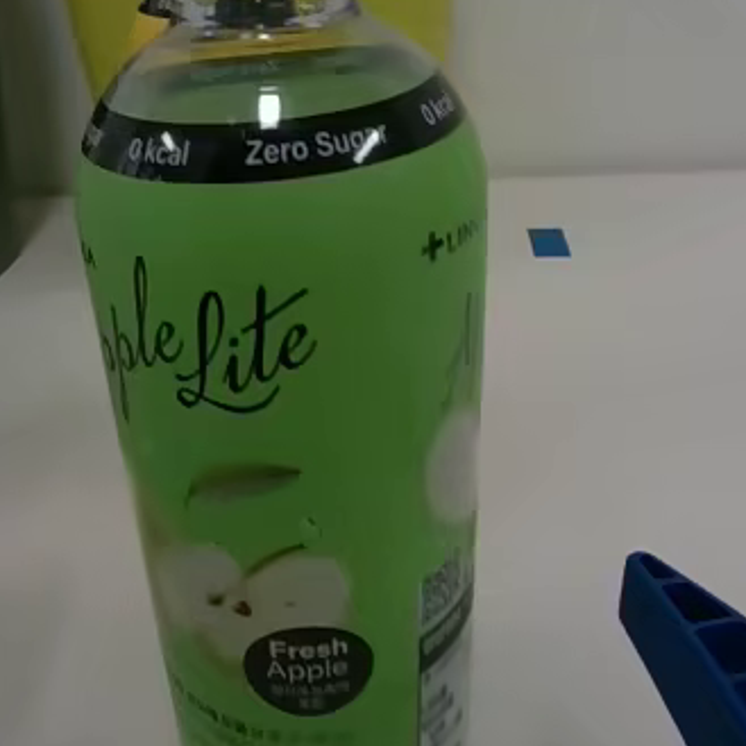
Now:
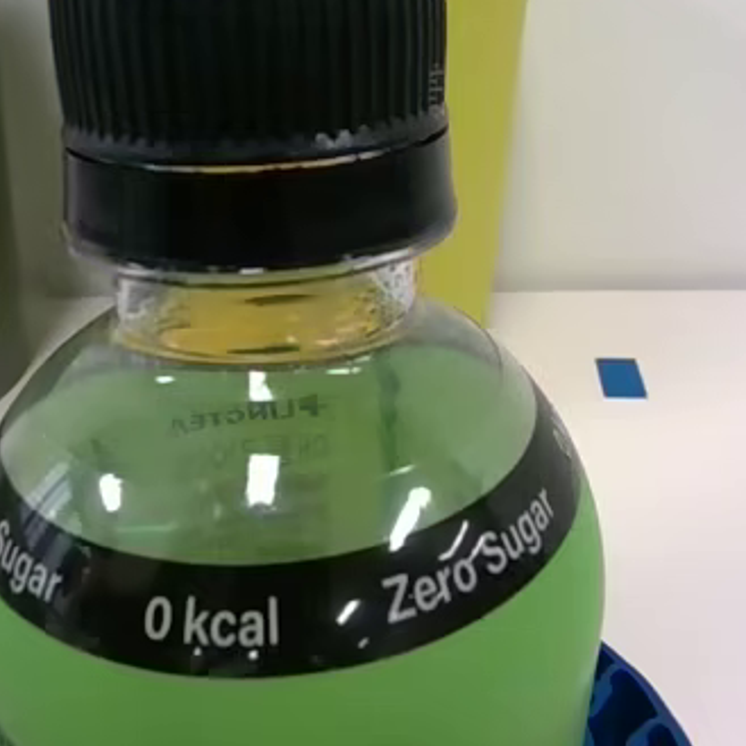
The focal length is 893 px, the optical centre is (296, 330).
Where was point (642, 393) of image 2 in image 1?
[566, 253]
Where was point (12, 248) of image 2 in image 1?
[3, 141]
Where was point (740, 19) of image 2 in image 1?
out of view
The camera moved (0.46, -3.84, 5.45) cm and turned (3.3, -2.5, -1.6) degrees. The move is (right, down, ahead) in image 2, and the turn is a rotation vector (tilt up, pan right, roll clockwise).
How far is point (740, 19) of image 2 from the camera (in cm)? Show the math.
In image 1: out of view, so can't triangulate
Depth by eye ≈ 42.6 cm
